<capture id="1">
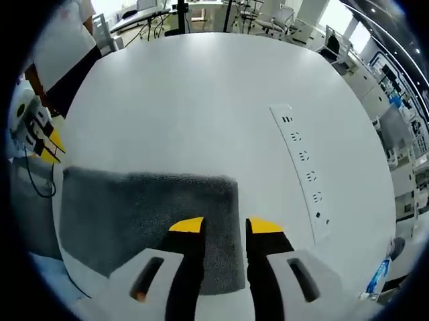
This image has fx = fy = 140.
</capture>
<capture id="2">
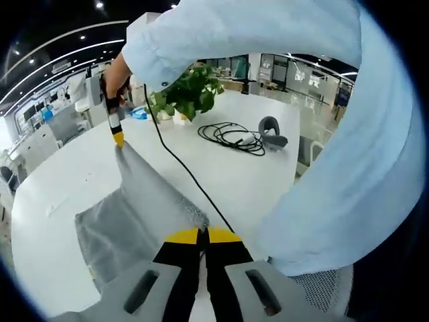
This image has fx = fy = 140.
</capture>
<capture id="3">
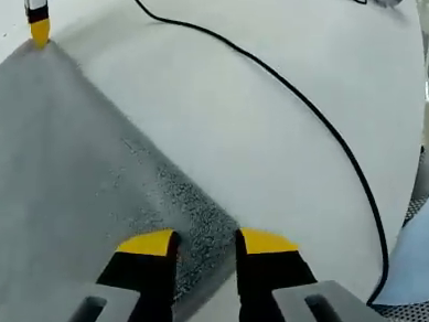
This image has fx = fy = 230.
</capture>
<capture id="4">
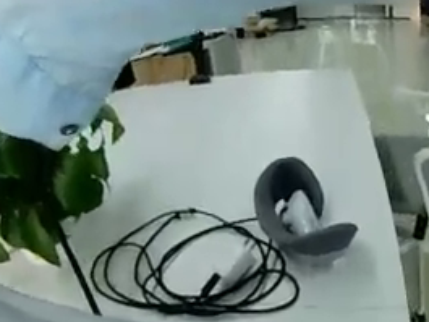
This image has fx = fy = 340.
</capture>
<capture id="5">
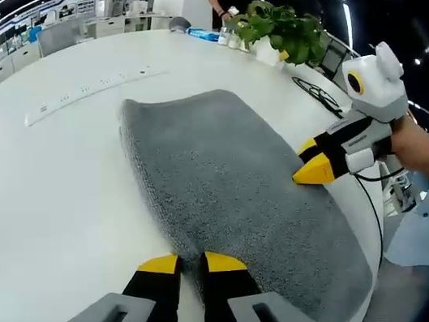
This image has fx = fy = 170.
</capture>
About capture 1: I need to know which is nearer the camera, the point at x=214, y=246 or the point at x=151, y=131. The point at x=214, y=246
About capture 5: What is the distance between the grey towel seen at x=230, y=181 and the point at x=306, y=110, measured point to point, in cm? 35.3 centimetres
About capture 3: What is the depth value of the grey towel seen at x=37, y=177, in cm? 14.4 centimetres
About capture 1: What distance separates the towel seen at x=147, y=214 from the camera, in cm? 16.6 centimetres
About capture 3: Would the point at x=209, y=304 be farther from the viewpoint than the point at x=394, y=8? Nope
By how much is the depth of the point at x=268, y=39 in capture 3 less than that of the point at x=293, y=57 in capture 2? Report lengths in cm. 391.1 centimetres
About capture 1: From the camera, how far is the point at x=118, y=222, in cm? 15.4 centimetres
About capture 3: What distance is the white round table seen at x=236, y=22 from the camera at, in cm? 23.8 centimetres
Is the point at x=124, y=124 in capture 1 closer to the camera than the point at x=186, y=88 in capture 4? Yep
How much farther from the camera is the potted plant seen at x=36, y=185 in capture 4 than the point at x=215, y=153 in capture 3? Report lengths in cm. 27.1 centimetres
